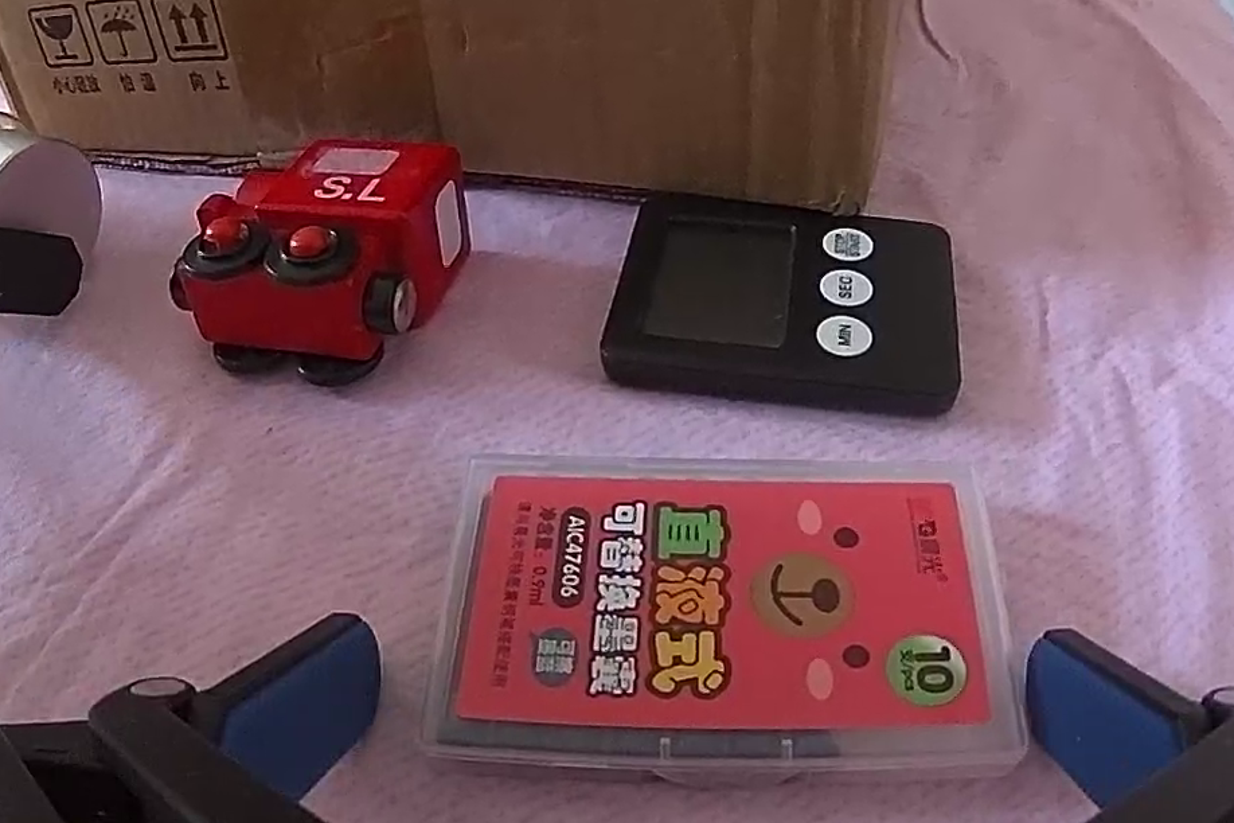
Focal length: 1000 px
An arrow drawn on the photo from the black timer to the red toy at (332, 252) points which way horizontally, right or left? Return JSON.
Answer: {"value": "left"}
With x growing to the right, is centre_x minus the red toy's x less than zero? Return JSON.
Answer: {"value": "no"}
